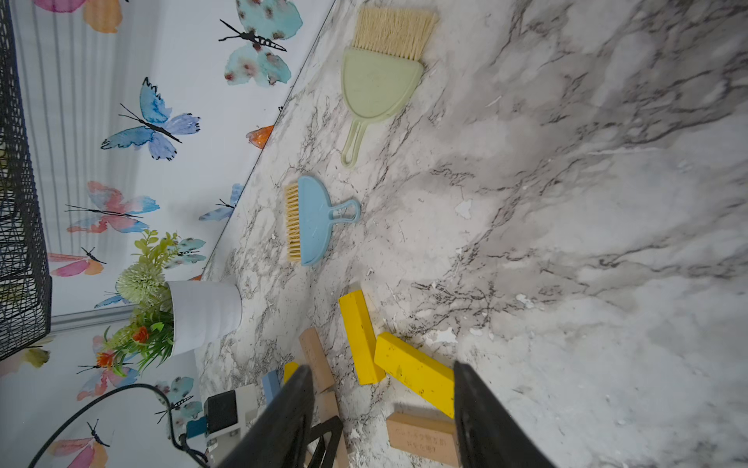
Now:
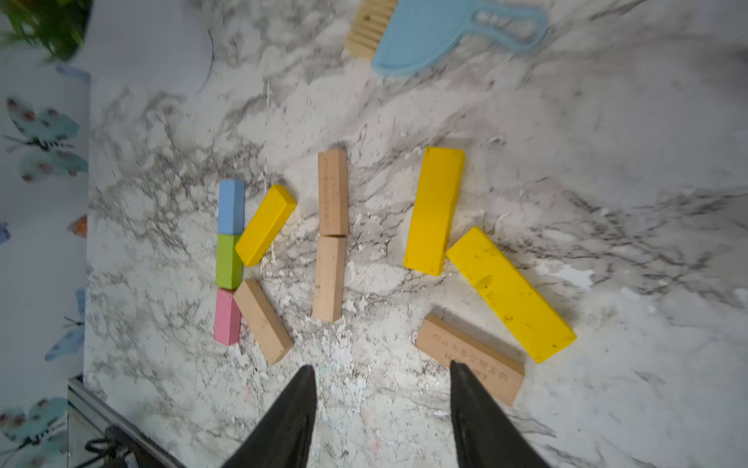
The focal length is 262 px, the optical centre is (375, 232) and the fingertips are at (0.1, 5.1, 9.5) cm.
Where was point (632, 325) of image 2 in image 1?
[489, 354]
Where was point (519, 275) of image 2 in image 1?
[412, 356]
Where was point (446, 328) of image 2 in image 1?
[400, 421]
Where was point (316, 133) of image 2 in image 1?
[296, 316]
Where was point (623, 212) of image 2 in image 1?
[441, 280]
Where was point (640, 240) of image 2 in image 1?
[458, 293]
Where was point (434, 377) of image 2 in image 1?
[420, 466]
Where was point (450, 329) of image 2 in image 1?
[403, 420]
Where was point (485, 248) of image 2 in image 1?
[388, 347]
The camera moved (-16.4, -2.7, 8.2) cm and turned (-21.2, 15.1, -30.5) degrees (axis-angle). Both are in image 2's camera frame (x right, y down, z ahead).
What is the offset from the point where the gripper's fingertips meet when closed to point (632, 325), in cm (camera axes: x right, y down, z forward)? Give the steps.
In image 1: (489, 354)
Lens distortion: small
With the camera's turn undone = (489, 354) rotated by (21.2, -15.1, 30.5) degrees = (367, 267)
Disparity in x = 367 - 632 = -265 px
Pixels from centre = 367 - 375 = -8 px
Depth = (focal length * move right - pixels from centre * move ahead) / disparity = (262 * (-16.4) - (-8) * 8.2) / (-265) = (-4296.8 - (-65.6)) / (-265) = -4231.2 / (-265) = 16.0 cm
Right of the camera ~ 15.7 cm
Down from the camera ~ 5.3 cm
Offset = (right, down, depth) - fingertips = (15.7, 5.3, 16.0) - (0.1, 5.1, 9.5) = (15.6, 0.2, 6.5) cm
Between the fingers? no
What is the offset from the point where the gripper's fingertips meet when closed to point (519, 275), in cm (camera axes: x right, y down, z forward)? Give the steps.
In image 1: (412, 356)
Lens distortion: small
With the camera's turn undone = (412, 356) rotated by (21.2, -15.1, 30.5) degrees = (306, 240)
Disparity in x = 306 - 519 = -213 px
Pixels from centre = 306 - 375 = -69 px
Depth = (focal length * move right - pixels from centre * move ahead) / disparity = (262 * (-16.4) - (-69) * 8.2) / (-213) = (-4296.8 - (-565.8)) / (-213) = -3731 / (-213) = 17.5 cm
Right of the camera ~ 9.6 cm
Down from the camera ~ 2.7 cm
Offset = (right, down, depth) - fingertips = (9.6, 2.7, 17.5) - (0.1, 5.1, 9.5) = (9.5, -2.4, 8.0) cm
Between the fingers? no
